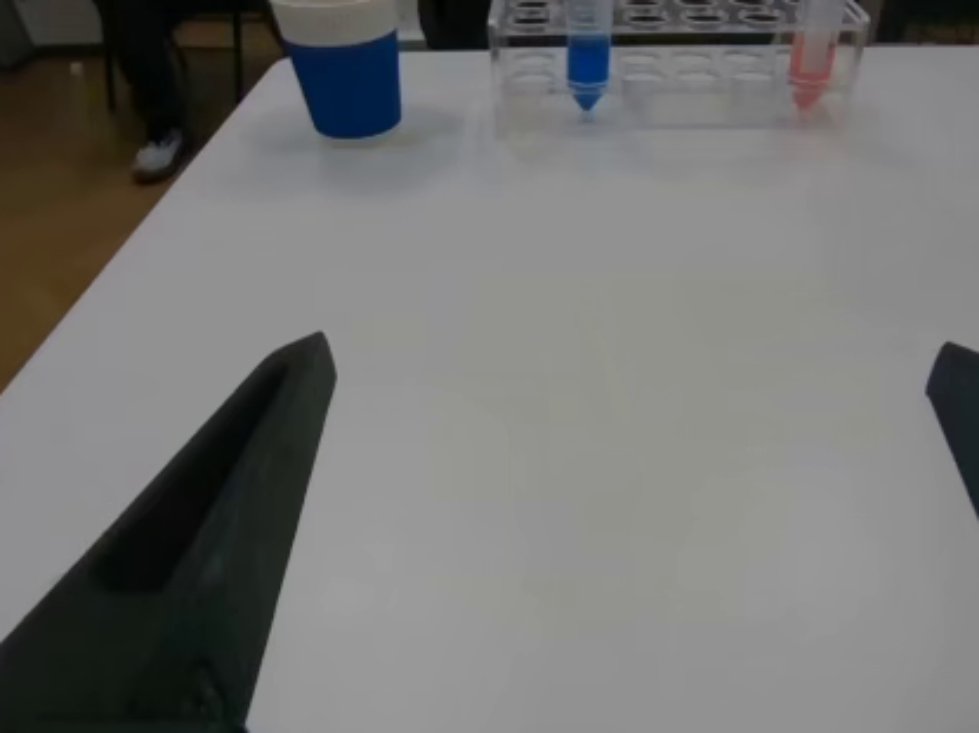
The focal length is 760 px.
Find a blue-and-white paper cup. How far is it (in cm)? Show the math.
Pixel: (333, 8)
Endpoints: (291, 60), (397, 51)
Size in the image = sqrt((397 - 291)^2 + (60 - 51)^2) = 106 px
Physical size: about 6.4 cm
Depth = focal length * physical size / size in the image = 760 * 6.4 / 106 = 45.9 cm
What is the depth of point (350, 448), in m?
0.30
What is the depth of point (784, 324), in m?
0.36
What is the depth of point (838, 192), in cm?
45.2
